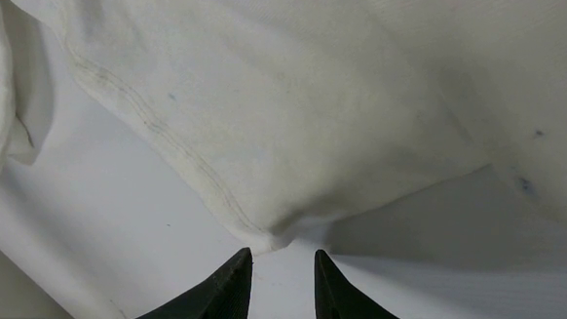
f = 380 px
Give the along-axis distance from the fingertip plane to the white cloth located at (309, 99). Answer in a sentence. Projected onto the approach axis, the distance from the fingertips to the white cloth located at (309, 99) comes to 1.1 cm.
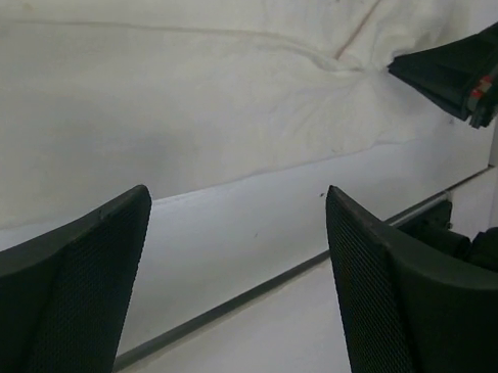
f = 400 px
Give the along-axis distance from the fingertip plane to the white cloth located at (268, 5). Answer in a sentence. Projected onto the approach axis, the distance from the fingertips to the white cloth located at (268, 5) comes to 19.5 cm.
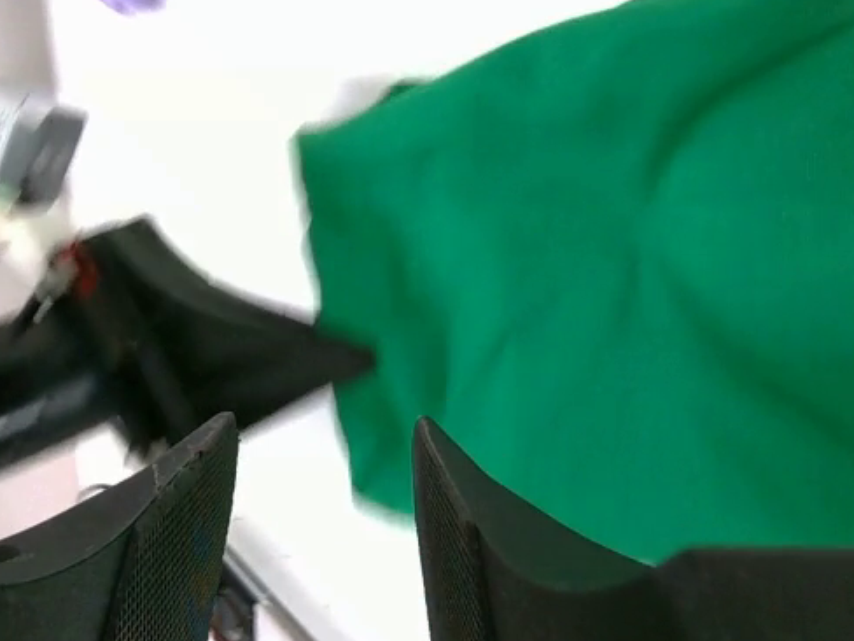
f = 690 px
Give the along-axis distance from the fingertip plane to the green t-shirt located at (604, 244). Answer in a sentence. Projected onto the approach axis, the distance from the fingertips to the green t-shirt comes to 10.3 cm.
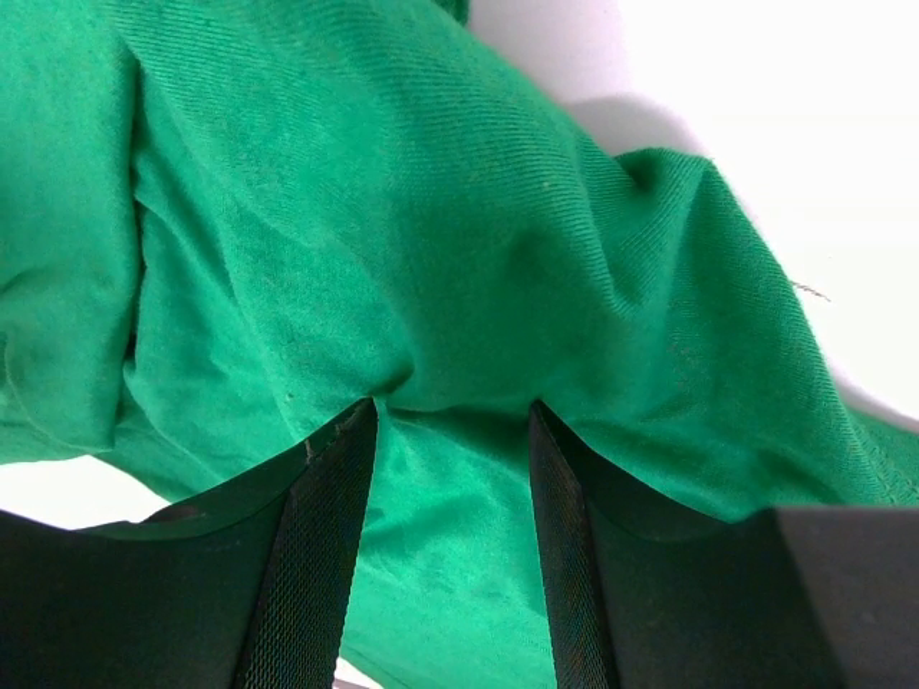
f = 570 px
Give the along-axis distance from the fingertip plane to the green t-shirt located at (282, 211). Answer in a sentence. Projected onto the approach axis, the distance from the fingertips to the green t-shirt comes to 1.8 cm.
